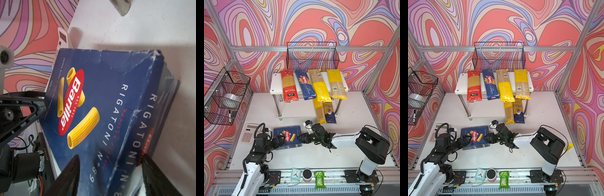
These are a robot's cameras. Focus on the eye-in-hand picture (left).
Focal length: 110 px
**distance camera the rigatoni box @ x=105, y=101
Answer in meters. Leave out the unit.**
0.101

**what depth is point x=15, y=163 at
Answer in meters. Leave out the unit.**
0.288

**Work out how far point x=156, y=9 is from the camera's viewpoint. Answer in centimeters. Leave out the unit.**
15.8

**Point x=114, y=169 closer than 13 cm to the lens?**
yes

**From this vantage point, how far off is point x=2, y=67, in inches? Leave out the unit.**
7.5

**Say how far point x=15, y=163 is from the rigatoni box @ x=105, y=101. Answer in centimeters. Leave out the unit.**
31.3

